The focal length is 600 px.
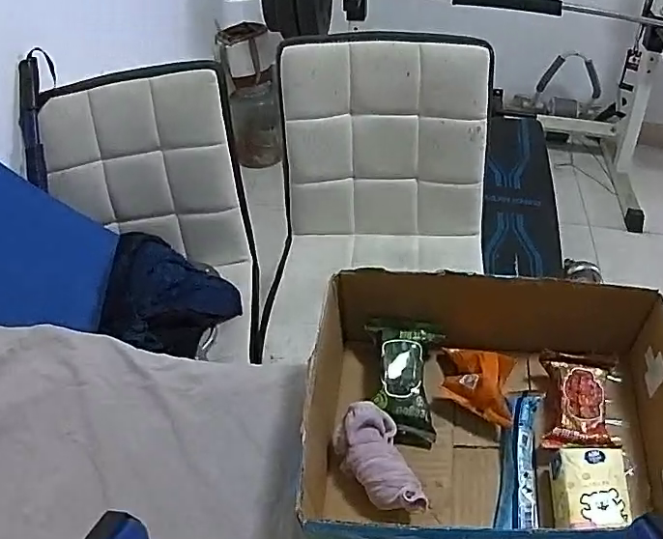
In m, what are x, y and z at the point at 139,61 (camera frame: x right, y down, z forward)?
(-0.464, -0.504, 1.316)

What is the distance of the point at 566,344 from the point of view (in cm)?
56.5

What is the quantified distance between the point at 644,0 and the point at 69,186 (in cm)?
179.7

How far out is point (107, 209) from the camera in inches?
41.22

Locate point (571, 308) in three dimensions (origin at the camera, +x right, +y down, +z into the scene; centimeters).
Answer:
(22.8, 3.5, 53.4)

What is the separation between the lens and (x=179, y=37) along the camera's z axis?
4.950ft

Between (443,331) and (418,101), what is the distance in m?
0.55

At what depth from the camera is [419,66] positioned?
964mm

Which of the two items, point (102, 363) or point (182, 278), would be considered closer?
point (102, 363)

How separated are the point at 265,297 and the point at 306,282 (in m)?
0.10

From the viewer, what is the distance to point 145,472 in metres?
0.52

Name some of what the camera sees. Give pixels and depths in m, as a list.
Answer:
- orange packet (475,382): 0.518 m
- grey cloth (88,460): 0.526 m
- red packet (583,400): 0.506 m
- green packet (402,379): 0.528 m
- rolled lilac cloth (379,460): 0.467 m
- yellow pack (590,498): 0.423 m

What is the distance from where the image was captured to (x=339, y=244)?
1.16 m

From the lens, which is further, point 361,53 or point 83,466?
point 361,53

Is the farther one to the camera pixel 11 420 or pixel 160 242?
pixel 160 242

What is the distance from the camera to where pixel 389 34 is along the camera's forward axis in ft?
3.21

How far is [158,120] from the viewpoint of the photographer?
0.97 meters

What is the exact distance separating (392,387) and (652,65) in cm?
160.0
